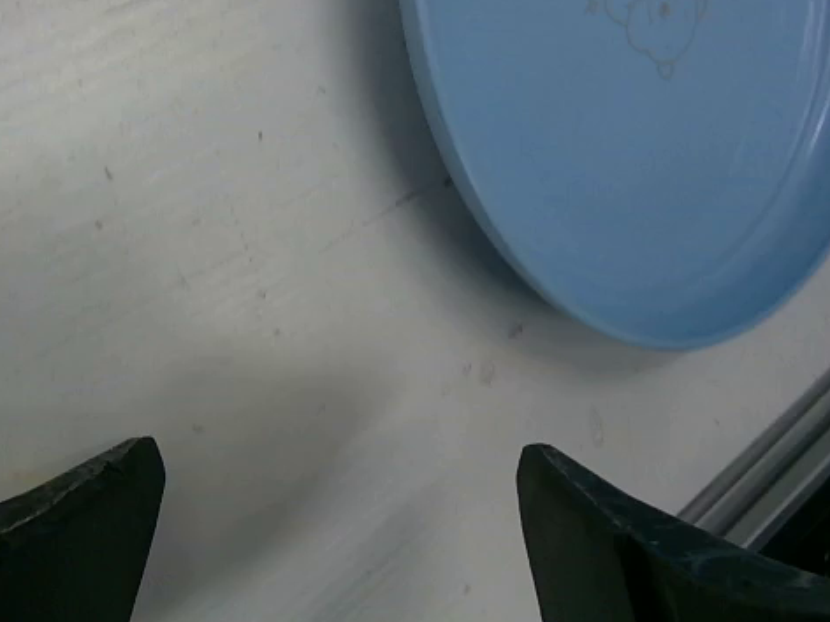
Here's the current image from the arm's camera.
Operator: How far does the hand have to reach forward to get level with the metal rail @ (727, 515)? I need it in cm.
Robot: approx. 5.3 cm
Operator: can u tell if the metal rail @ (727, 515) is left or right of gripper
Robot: right
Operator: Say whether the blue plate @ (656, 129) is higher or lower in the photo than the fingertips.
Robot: higher
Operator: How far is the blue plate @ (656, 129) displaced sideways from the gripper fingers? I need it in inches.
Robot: 3.8 in right
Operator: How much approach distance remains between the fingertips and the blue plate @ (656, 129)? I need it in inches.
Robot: approx. 4.5 in
